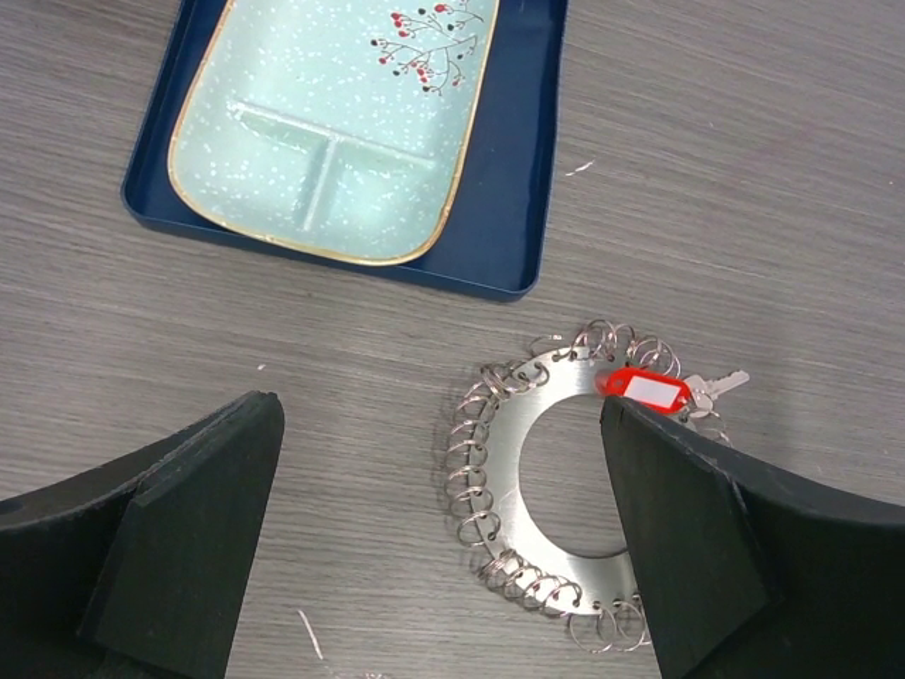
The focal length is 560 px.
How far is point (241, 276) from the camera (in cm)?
27.4
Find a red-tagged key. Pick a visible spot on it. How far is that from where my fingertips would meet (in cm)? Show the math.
Where the fingertips would meet: pixel (441, 410), depth ≈ 14.9 cm
Red-tagged key: pixel (665, 395), depth ≈ 30.3 cm
Ahead = object depth - fingertip depth = 30.3 - 14.9 = 15.4 cm
Right of the fingertips ≈ 11.9 cm
Down from the fingertips ≈ 1.1 cm
Total distance = √(ahead² + right² + down²) = √(15.4² + 11.9² + 1.1²) = 19.5 cm
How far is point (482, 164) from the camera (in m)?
0.320
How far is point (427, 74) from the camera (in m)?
0.314
